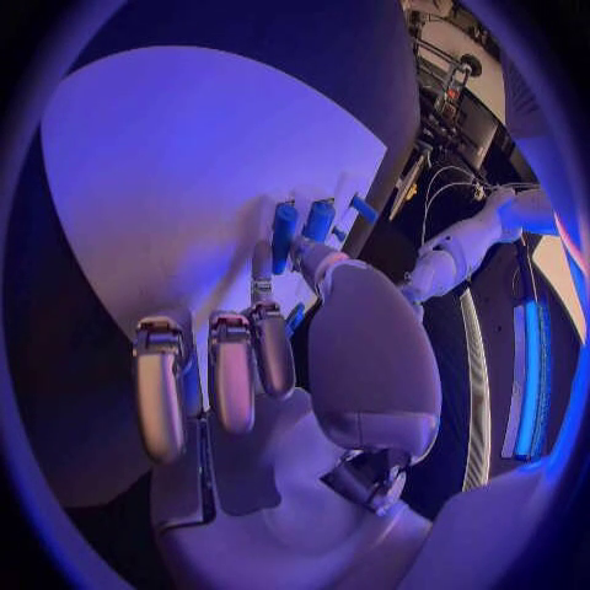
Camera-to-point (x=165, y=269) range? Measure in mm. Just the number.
79
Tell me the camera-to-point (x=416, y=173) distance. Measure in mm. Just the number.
1105
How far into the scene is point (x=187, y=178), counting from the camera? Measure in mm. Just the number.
64
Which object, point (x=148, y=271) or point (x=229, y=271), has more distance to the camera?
point (x=229, y=271)
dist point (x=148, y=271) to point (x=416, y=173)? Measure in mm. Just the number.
1841
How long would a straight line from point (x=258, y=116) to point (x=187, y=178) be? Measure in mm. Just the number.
47
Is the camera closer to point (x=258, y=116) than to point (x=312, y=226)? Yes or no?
Yes
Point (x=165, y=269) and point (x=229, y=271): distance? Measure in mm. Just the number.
53
